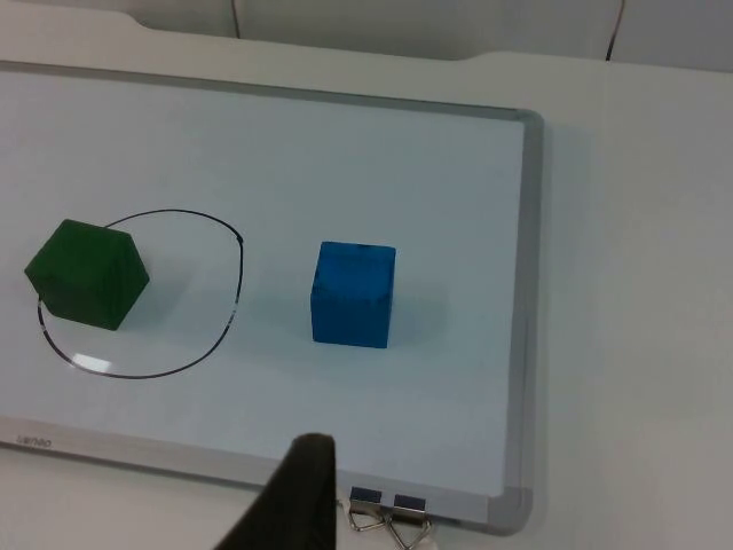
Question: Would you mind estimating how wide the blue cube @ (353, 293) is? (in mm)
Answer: Roughly 50 millimetres.

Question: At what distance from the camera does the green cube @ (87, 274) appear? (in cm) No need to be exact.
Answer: 45 centimetres, roughly.

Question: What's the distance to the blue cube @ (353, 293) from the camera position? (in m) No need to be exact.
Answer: About 0.43 metres.

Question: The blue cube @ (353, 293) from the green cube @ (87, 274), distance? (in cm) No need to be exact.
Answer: That's roughly 17 centimetres.

